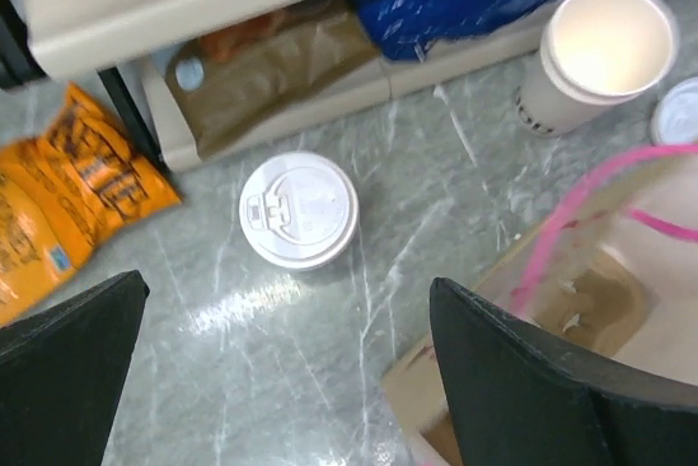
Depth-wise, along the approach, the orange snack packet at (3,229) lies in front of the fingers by 22.1cm.
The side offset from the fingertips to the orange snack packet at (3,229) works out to 29.4cm to the left.
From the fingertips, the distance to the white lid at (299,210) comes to 22.2cm.
